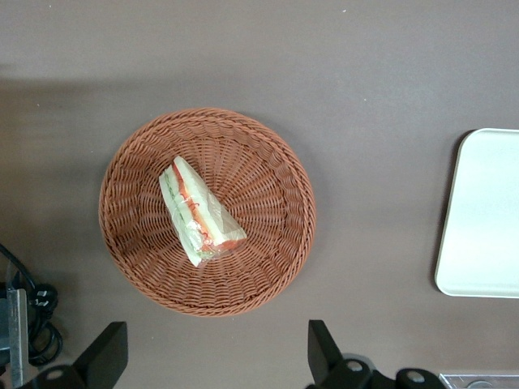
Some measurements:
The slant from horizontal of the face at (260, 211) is 3°.
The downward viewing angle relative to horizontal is 79°.
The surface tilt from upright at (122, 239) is 28°.
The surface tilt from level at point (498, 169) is 1°.
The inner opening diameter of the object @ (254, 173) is 272mm.
